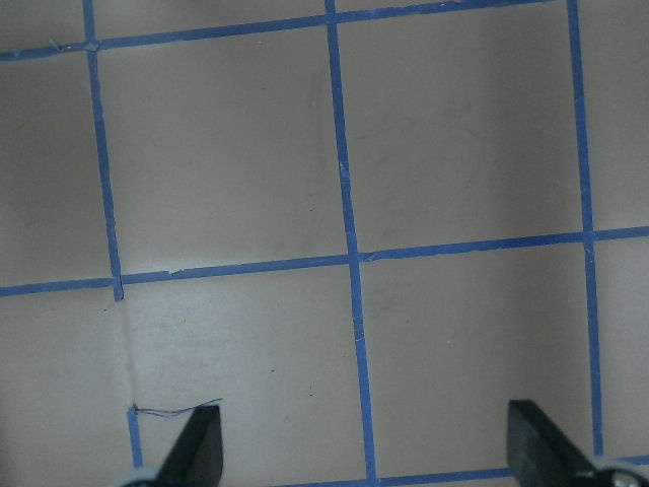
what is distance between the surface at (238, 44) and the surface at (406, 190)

approximately 22.2 cm

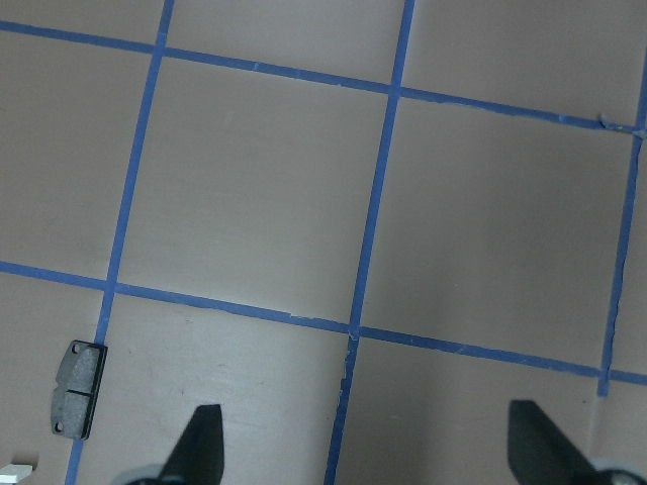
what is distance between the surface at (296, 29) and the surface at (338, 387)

approximately 35.7 cm

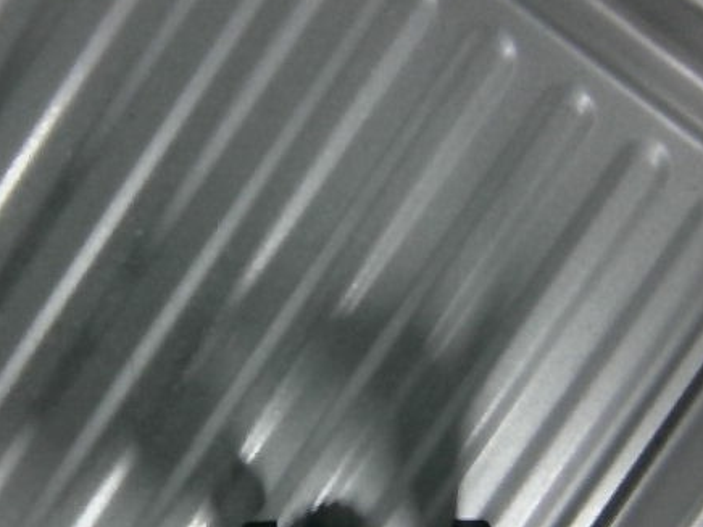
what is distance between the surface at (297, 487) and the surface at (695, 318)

approximately 9.3 cm

